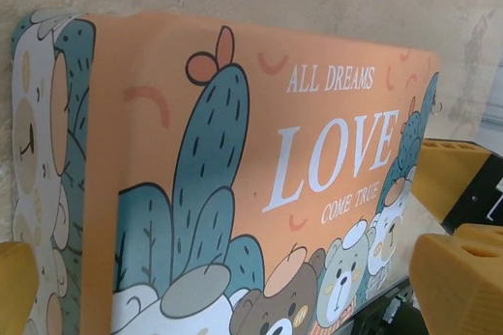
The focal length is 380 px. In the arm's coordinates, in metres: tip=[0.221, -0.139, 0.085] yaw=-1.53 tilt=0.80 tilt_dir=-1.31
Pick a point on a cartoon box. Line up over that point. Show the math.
Cartoon box: pixel (216, 169)
Spot straight below the gripper: (218, 253)
Error right in the image ≈ -0.001 m
Error up in the image ≈ 0.024 m
Image right, in the arm's axes = (cos(yaw), sin(yaw)) = (cos(-1.53), sin(-1.53)) = (0.041, -0.999)
Image up, in the arm's axes = (-sin(yaw), cos(yaw)) = (0.999, 0.041)
Move = error right × image right + error up × image up = -0.001 × (0.041, -0.999) + 0.024 × (0.999, 0.041) = (0.024, 0.002) m
Goal = tip + move = (0.221, -0.139) + (0.024, 0.002) = (0.245, -0.137) m
Distance to move = √(0.024² + 0.002²) = 0.024 m
Lined up to begin with (within 0.02 m)? 0.024 ≥ 0.02, so no
